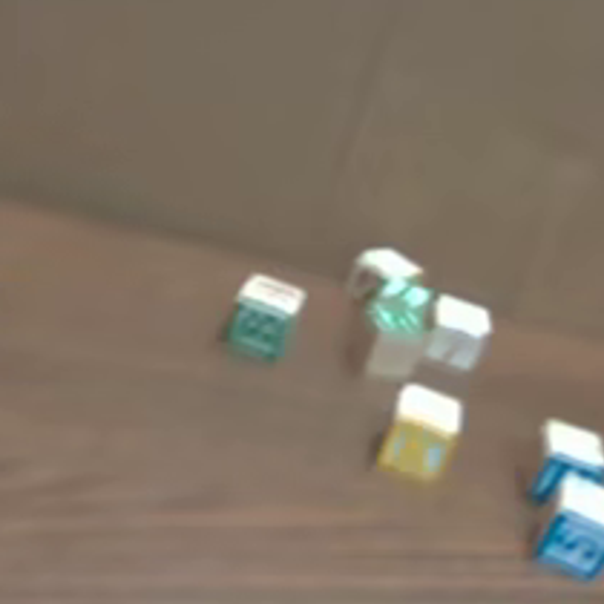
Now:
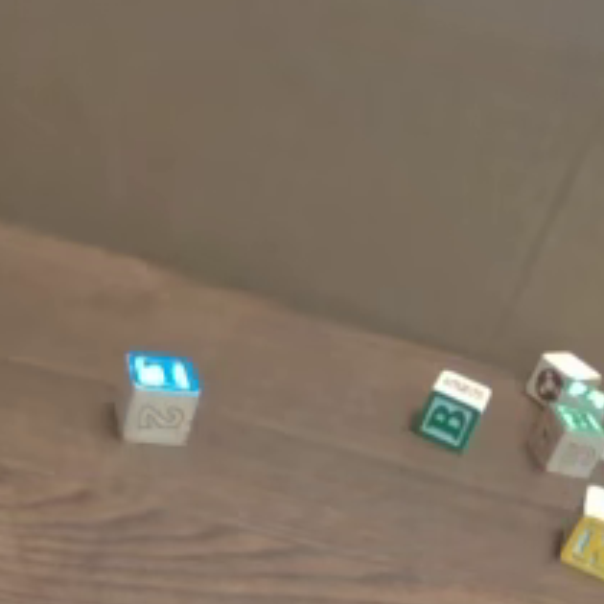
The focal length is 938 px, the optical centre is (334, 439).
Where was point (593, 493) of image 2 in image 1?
[409, 394]
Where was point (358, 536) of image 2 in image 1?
[158, 458]
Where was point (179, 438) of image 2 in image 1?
out of view
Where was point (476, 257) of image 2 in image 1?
[283, 154]
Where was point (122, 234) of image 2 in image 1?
out of view
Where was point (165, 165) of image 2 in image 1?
out of view
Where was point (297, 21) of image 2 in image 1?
out of view
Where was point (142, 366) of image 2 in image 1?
out of view
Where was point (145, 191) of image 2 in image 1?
out of view
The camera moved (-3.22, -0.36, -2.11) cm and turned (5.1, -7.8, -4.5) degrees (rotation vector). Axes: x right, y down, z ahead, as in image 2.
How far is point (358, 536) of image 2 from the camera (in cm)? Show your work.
Same point in image 1: (158, 458)
Lens distortion: small
With the camera's turn undone = (158, 458) rotated by (-5.1, 7.8, 4.5) degrees = (283, 532)
Parallax in x = 283 - 358 = -75 px
Pixels from centre = 283 - 334 = -51 px
Depth = (focal length * move right - pixels from centre * move ahead) / parallax = (938 * (-3.22) - (-51) * (-2.11)) / (-75) = (-3020.36 - 107.61) / (-75) = -3127.97 / (-75) = 41.7 cm
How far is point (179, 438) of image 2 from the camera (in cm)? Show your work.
Same point in image 1: out of view, so can't triangulate
Depth by eye ≈ 43.4 cm
